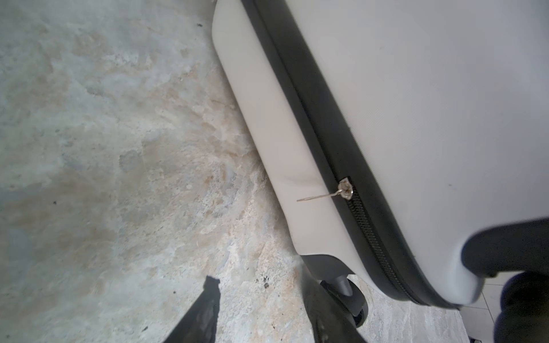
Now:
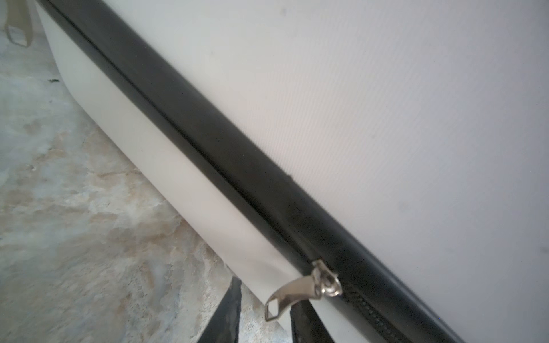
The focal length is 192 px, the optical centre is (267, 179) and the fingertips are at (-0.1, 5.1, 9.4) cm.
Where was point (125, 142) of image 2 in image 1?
[240, 87]
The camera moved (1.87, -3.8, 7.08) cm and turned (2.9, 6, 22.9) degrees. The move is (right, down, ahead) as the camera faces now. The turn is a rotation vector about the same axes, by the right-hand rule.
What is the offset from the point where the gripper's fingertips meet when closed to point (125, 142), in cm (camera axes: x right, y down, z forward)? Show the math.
Match in image 1: (240, 87)
Lens distortion: small
Without the rotation = (240, 87) rotated by (-2.9, -6, -22.9) degrees = (188, 118)
Disparity in x = 188 - 125 = 63 px
Pixels from centre = 188 - 267 = -79 px
Depth = (focal length × move right - pixels from centre × move ahead) / disparity = (192 × 1.87 - (-79) × 7.08) / 63 = (359.04 - (-559.32)) / 63 = 918.36 / 63 = 14.6 cm
Right of the camera = (x - centre x) × depth / focal length = (125 - 267) × 14.6 / 192 = -10.8 cm
Down from the camera = (y - centre y) × depth / focal length = (142 - 179) × 14.6 / 192 = -2.8 cm
Offset = (right, down, depth) - fingertips = (-10.8, -2.8, 14.6) - (-0.1, 5.1, 9.4) = (-10.7, -7.9, 5.2) cm
Would closing now pinch that exact spot? no
